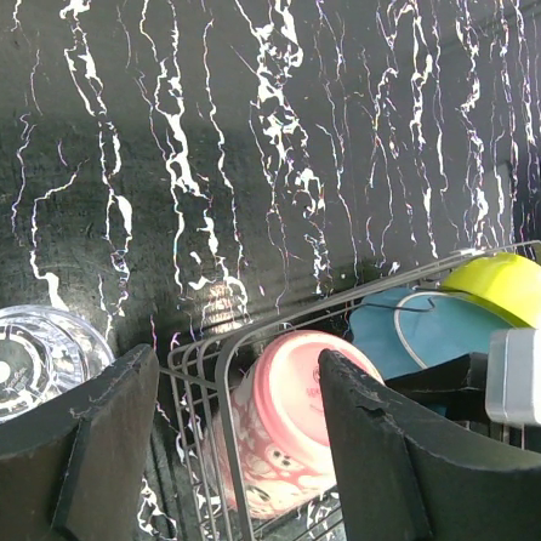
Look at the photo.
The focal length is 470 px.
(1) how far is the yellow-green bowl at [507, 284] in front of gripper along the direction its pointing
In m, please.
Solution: Approx. 0.223 metres
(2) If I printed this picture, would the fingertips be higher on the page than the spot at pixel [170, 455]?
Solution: Yes
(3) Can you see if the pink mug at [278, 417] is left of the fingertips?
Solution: No
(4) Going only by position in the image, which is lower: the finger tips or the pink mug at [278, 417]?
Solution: The pink mug at [278, 417]
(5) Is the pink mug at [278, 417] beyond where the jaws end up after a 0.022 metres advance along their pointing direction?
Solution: Yes
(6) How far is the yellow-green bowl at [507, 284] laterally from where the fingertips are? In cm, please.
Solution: Right: 25.3 centimetres
